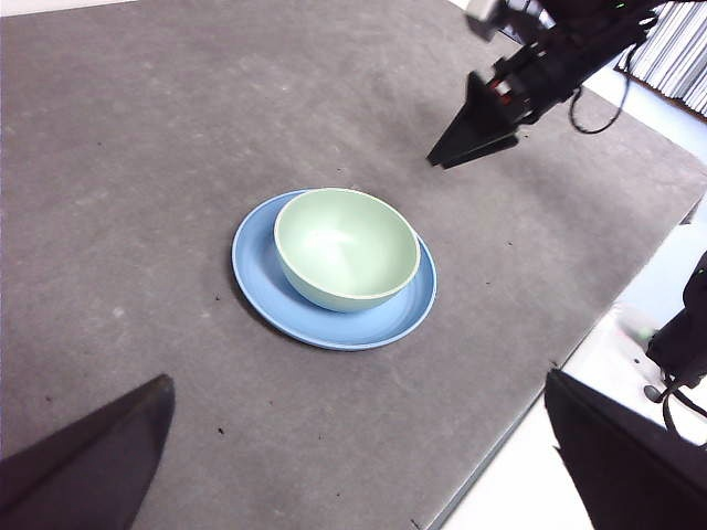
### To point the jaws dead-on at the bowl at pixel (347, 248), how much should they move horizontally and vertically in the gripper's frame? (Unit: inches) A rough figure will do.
1 inch left, then 4 inches down.

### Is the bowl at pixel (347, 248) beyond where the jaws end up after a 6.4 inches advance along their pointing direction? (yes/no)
Yes.

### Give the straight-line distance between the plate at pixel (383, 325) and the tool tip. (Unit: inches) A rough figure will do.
~14 inches.

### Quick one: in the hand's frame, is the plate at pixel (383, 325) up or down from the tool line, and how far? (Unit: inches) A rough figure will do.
6 inches down.

